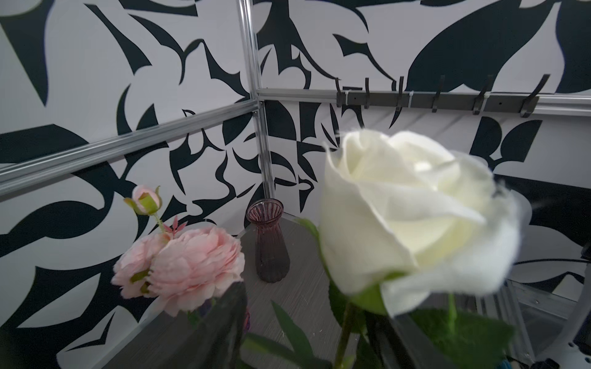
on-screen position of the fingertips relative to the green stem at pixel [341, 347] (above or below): above
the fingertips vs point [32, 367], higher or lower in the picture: higher
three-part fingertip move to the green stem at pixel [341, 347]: 2.1 cm right, 3.4 cm down, 0.3 cm back
